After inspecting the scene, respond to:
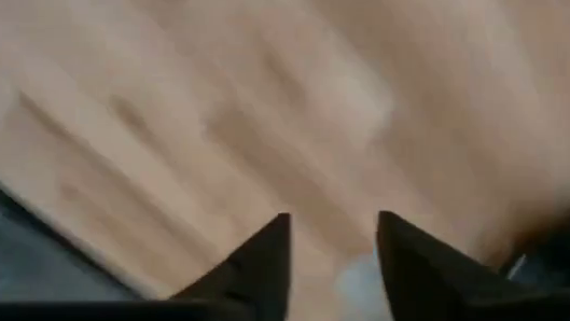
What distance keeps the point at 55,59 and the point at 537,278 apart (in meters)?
0.47

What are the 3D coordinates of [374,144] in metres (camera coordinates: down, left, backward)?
(-0.014, -0.078, -0.301)

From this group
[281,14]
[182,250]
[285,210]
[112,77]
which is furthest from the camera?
[182,250]

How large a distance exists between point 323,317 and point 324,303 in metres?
0.02

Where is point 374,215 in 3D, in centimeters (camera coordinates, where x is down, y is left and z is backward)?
(5.3, -8.5, -32.8)

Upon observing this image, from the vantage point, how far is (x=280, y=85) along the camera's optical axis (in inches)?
11.30

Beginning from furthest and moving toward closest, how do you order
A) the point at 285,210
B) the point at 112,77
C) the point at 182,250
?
the point at 182,250 > the point at 285,210 > the point at 112,77

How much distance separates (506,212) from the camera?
1.042 feet

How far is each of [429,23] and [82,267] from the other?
40.4 centimetres

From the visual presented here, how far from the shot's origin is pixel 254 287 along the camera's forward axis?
0.202 feet

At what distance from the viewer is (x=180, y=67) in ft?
0.94

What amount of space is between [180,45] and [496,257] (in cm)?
35.5

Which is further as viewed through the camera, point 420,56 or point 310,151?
point 310,151

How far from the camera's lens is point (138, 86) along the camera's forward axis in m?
0.29

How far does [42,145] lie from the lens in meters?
0.32

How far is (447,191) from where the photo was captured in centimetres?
31.3

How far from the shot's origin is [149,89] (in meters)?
0.29

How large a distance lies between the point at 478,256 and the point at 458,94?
0.561 feet

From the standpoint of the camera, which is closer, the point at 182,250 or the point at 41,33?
the point at 41,33

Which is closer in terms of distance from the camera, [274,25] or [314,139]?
[274,25]

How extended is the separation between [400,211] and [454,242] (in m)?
0.07

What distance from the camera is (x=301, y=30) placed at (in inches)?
10.63

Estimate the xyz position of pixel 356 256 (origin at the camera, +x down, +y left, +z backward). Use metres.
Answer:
(0.097, -0.072, -0.348)
